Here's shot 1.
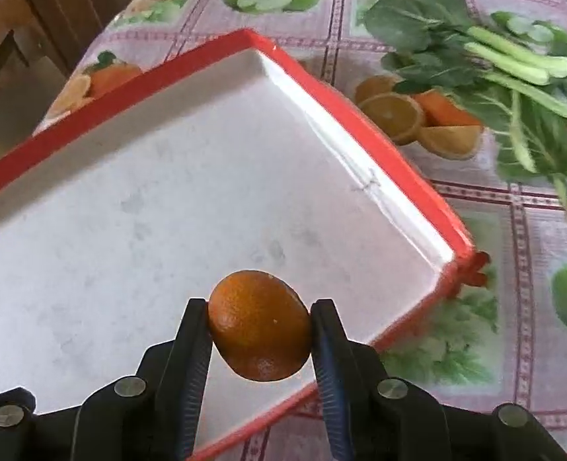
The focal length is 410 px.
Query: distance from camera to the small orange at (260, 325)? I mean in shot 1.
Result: 10.5 cm
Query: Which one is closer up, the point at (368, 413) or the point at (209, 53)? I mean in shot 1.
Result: The point at (368, 413)
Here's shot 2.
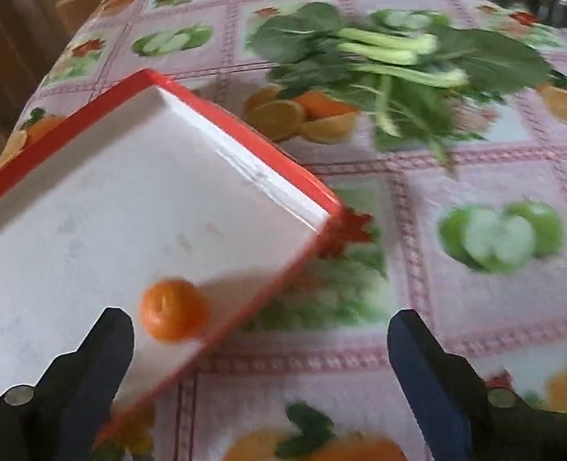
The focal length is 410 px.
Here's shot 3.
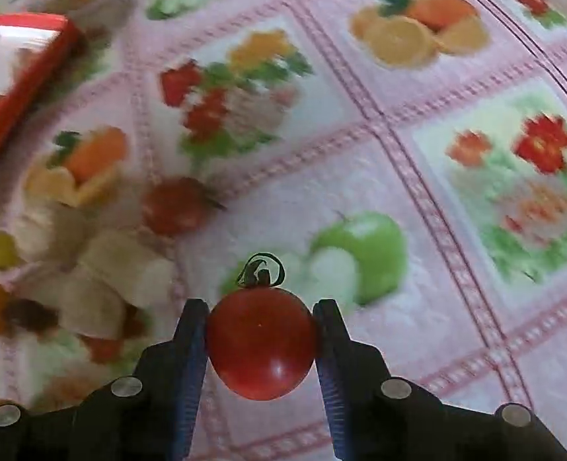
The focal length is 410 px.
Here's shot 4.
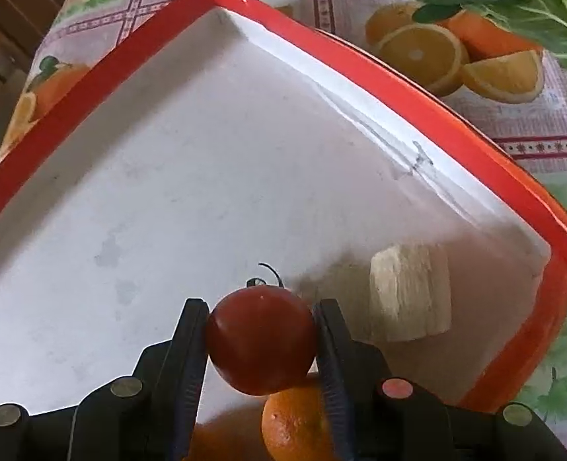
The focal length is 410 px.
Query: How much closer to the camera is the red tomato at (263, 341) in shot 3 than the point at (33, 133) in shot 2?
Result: 19.8 cm
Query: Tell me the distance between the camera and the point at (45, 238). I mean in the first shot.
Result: 20.9 cm
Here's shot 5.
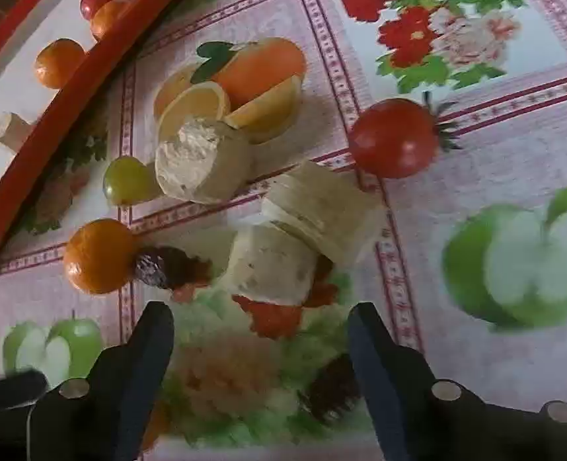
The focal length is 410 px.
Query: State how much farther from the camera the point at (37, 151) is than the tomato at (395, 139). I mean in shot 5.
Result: 7.3 cm
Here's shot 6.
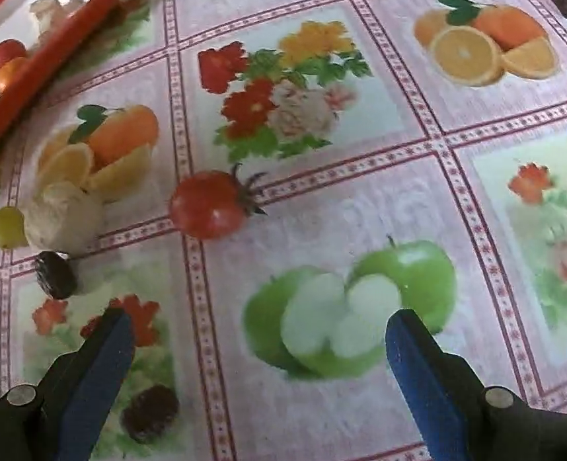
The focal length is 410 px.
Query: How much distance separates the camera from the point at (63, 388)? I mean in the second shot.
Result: 7.5 cm
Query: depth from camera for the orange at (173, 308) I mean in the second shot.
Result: 18.4 cm
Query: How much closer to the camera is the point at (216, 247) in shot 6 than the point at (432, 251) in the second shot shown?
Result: 4.1 cm
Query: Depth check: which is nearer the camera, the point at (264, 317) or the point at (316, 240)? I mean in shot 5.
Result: The point at (316, 240)
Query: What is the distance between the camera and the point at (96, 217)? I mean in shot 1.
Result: 21.3 cm
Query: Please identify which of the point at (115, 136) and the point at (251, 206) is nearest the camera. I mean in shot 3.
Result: The point at (251, 206)
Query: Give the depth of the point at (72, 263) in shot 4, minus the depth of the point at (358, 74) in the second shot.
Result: -12.8 cm
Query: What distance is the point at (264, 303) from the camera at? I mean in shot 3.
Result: 11.2 cm
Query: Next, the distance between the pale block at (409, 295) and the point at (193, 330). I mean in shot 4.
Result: 5.9 cm
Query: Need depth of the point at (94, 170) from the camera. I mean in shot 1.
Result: 23.0 cm
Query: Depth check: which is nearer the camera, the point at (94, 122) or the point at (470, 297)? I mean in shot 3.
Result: The point at (470, 297)
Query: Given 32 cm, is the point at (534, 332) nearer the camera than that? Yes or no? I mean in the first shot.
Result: Yes
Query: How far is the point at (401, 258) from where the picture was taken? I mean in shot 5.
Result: 14.3 cm
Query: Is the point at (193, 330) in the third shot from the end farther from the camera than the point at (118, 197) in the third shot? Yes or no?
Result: No
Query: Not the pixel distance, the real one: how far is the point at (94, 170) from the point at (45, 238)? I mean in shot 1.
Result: 5.2 cm
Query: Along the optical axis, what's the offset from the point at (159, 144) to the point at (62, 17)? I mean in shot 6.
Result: 4.4 cm
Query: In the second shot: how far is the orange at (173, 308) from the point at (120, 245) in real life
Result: 7.4 cm
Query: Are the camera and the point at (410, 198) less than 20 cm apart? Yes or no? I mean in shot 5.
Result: Yes
